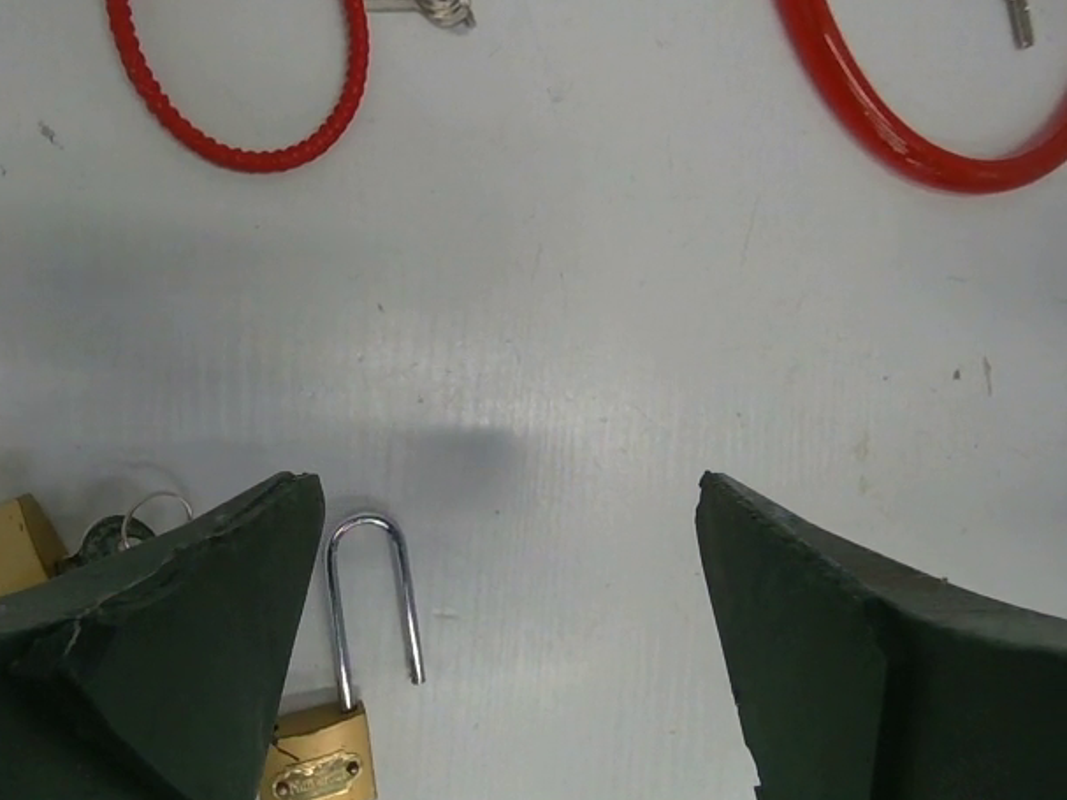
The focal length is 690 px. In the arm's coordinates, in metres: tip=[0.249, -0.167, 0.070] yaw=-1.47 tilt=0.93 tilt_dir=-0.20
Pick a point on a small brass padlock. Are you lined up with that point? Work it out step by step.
Small brass padlock: at (319, 776)
Where the gripper would land if lowered straight down: (442, 465)
Gap right in the image ≈ -0.035 m
Gap up in the image ≈ -0.081 m
Image right, in the arm's axes = (cos(yaw), sin(yaw)) = (cos(-1.47), sin(-1.47)) = (0.101, -0.995)
Image up, in the arm's axes = (-sin(yaw), cos(yaw)) = (0.995, 0.101)
Move = gap right * image right + gap up * image up = -0.035 * (0.101, -0.995) + (-0.081) * (0.995, 0.101) = (-0.084, 0.027) m
Target = tip + move = (0.249, -0.167) + (-0.084, 0.027) = (0.165, -0.140) m
Distance to move = sqrt((-0.084)^2 + 0.027^2) = 0.088 m
Lined up (within 0.02 m)? 0.088 >= 0.02, so no
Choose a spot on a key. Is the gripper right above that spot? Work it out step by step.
Key: at (1022, 18)
Where the gripper would land if lowered straight down: (442, 465)
Gap right in the image ≈ 0.225 m
Gap up in the image ≈ 0.165 m
Image right, in the arm's axes = (cos(yaw), sin(yaw)) = (cos(-1.47), sin(-1.47)) = (0.101, -0.995)
Image up, in the arm's axes = (-sin(yaw), cos(yaw)) = (0.995, 0.101)
Move = gap right * image right + gap up * image up = 0.225 * (0.101, -0.995) + 0.165 * (0.995, 0.101) = (0.187, -0.207) m
Target = tip + move = (0.249, -0.167) + (0.187, -0.207) = (0.436, -0.374) m
Distance to move = sqrt(0.187^2 + (-0.207)^2) = 0.279 m
Lined up (within 0.02 m)? 0.279 >= 0.02, so no
